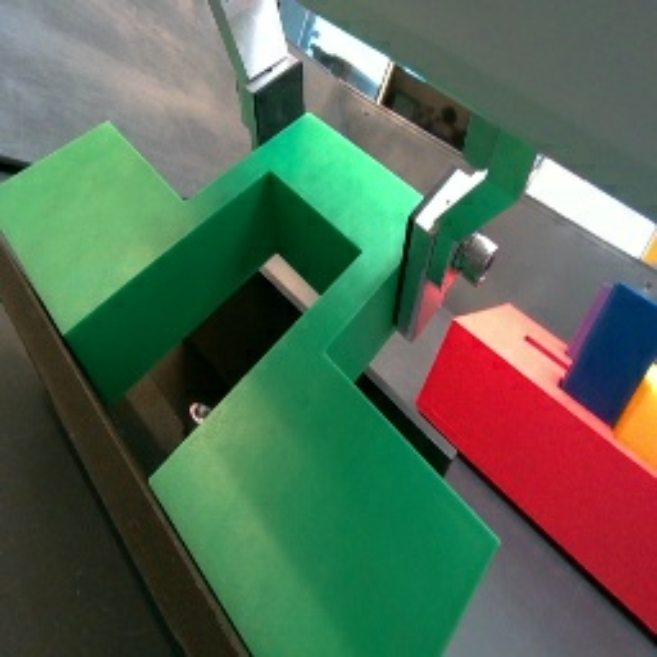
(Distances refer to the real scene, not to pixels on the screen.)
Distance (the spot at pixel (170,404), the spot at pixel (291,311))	5.1 centimetres.
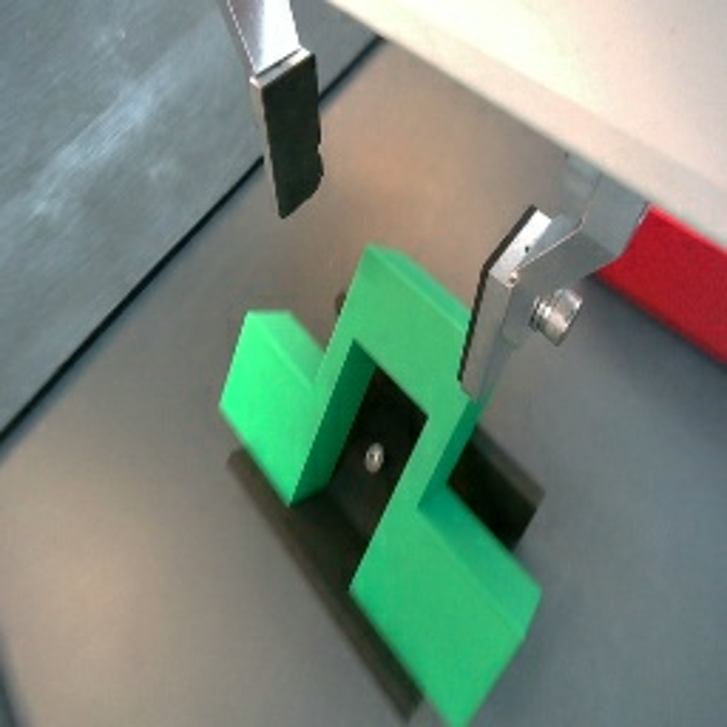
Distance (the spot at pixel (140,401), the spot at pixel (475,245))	22.9 centimetres.
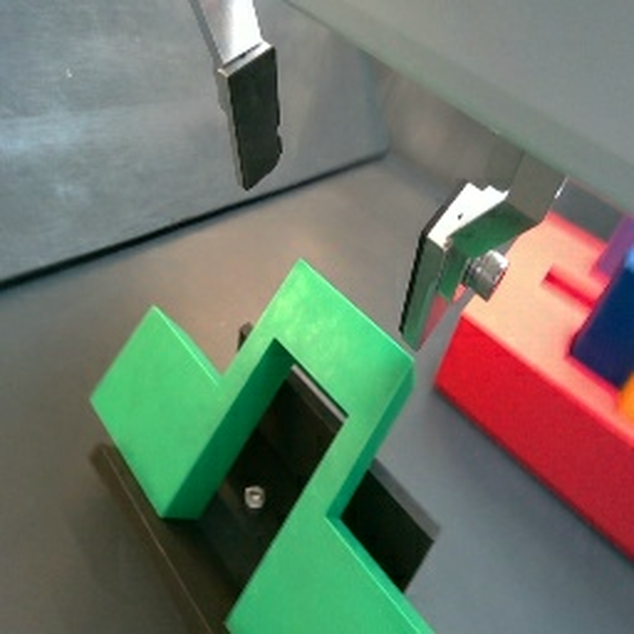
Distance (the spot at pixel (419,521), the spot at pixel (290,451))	7.1 centimetres.
